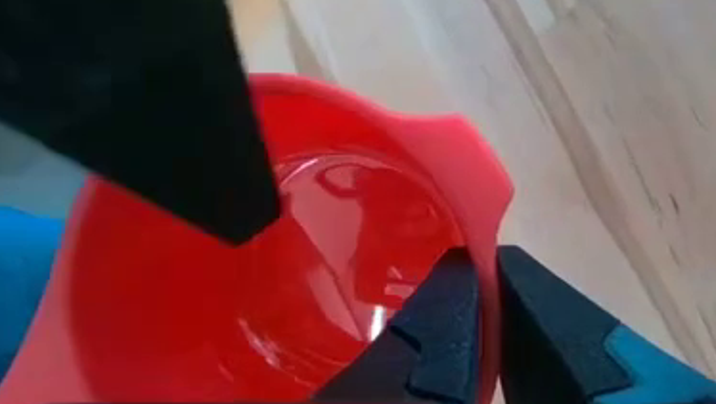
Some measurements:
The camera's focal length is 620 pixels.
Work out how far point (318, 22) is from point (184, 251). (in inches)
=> approximately 7.1 inches
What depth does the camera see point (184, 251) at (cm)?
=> approximately 13.6 centimetres
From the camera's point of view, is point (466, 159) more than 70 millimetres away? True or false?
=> true
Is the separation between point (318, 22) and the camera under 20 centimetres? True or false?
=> false
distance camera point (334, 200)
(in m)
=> approximately 0.139 metres
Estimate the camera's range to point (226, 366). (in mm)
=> approximately 138 millimetres
